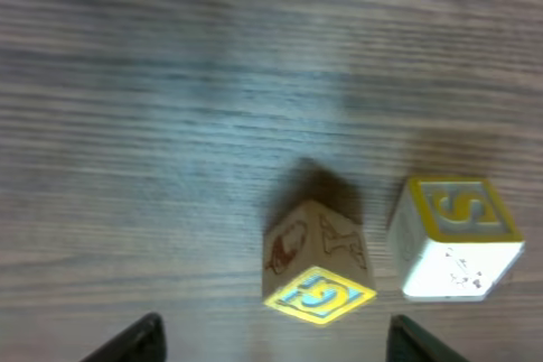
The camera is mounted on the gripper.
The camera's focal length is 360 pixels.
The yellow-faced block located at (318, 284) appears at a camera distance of 5 inches.
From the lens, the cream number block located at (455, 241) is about 4 inches away.
